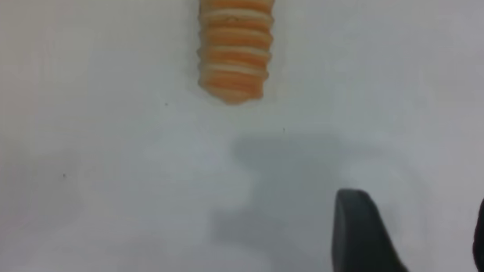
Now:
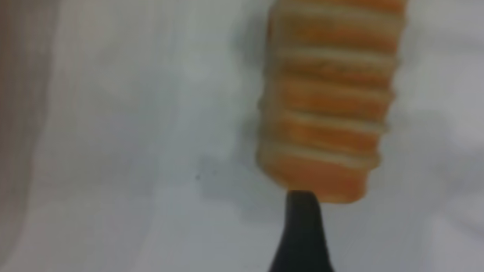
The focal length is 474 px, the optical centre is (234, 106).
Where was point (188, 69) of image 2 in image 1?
[154, 38]
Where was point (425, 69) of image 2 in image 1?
[296, 28]
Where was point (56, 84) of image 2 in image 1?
[75, 52]
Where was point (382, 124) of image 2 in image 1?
[265, 52]
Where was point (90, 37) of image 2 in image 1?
[94, 23]
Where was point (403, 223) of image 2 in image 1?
[294, 120]
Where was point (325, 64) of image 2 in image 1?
[229, 17]
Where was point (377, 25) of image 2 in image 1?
out of view
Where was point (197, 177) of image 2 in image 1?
[165, 102]
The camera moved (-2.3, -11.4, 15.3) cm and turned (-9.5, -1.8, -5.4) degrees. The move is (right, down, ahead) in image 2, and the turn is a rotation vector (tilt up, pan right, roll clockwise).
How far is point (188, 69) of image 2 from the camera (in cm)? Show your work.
Match in image 1: (154, 38)
Lens distortion: small
Corrected for the turn = (154, 38) rotated by (9.5, 1.8, 5.4) degrees = (177, -51)
Parallax in y = -51 − 69 = -120 px
Pixels from centre = -51 − 106 = -157 px
Depth = (focal length × move down − pixels from centre × move ahead) ÷ parallax = (474 × (-11.4) − (-157) × 15.3) ÷ (-120) = (-5403.6 − (-2402.1)) ÷ (-120) = -3001.5 ÷ (-120) = 25.0 cm
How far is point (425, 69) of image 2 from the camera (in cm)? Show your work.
Match in image 1: (296, 28)
Lens distortion: small
Corrected for the turn = (296, 28) rotated by (9.5, 1.8, 5.4) degrees = (325, -49)
Parallax in y = -49 − 69 = -118 px
Pixels from centre = -49 − 106 = -155 px
Depth = (focal length × move down − pixels from centre × move ahead) ÷ parallax = (474 × (-11.4) − (-155) × 15.3) ÷ (-118) = (-5403.6 − (-2371.5)) ÷ (-118) = -3032.1 ÷ (-118) = 25.7 cm
